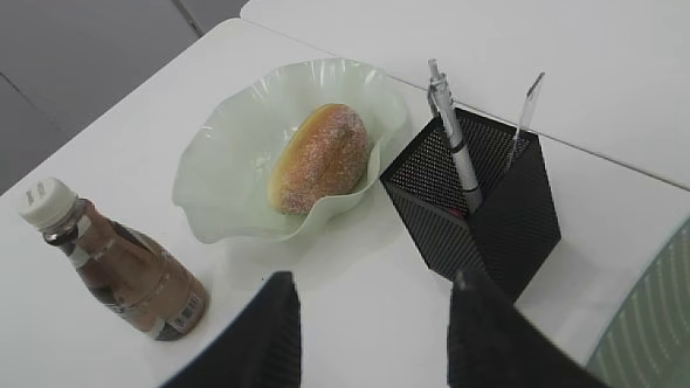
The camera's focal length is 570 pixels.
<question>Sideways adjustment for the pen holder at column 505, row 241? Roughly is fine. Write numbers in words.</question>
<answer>Right by nine centimetres</answer>
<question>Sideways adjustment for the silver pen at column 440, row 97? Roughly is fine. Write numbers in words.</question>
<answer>Right by five centimetres</answer>
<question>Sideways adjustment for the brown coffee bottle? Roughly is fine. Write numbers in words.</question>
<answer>Left by seventeen centimetres</answer>
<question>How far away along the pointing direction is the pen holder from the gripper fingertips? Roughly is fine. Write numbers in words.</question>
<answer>Twenty centimetres</answer>
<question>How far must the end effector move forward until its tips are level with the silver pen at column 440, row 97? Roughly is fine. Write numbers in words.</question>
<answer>Twenty-five centimetres</answer>
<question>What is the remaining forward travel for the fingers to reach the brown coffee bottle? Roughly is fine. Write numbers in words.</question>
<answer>Twenty-five centimetres</answer>
